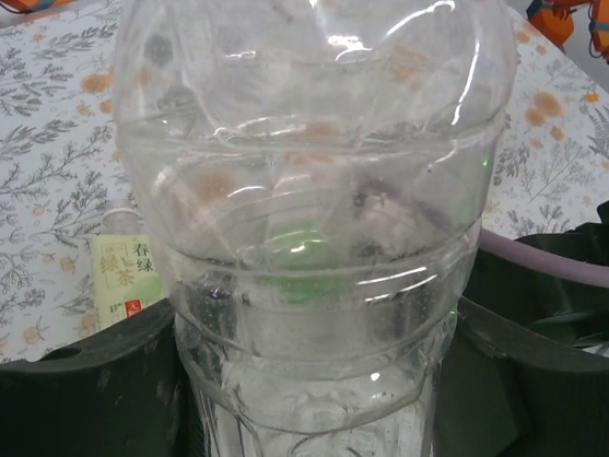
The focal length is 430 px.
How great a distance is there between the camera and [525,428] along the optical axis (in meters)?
0.060

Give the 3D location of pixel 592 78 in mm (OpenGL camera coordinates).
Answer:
(510, 267, -733)

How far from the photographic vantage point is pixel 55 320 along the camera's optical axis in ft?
1.298

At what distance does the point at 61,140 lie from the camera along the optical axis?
474 millimetres

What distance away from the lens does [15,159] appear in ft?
1.495

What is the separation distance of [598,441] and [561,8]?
2.912 feet

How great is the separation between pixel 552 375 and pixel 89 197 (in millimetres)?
476

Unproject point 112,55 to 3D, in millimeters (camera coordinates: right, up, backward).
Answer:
(-241, 217, -535)

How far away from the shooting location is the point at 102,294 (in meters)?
0.358

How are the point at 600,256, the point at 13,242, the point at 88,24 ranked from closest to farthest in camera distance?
the point at 600,256 → the point at 13,242 → the point at 88,24

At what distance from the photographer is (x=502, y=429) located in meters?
0.068

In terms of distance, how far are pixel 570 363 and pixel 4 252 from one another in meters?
0.479

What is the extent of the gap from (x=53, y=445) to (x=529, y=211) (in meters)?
0.576

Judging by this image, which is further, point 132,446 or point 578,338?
point 578,338

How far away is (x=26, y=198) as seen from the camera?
440 millimetres

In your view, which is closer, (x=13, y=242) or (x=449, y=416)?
(x=449, y=416)

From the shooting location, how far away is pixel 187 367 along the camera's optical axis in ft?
0.339

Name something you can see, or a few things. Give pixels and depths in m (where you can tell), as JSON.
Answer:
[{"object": "pale yellow-green label", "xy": [124, 279], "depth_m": 0.365}, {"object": "clear bottle", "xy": [315, 230]}]
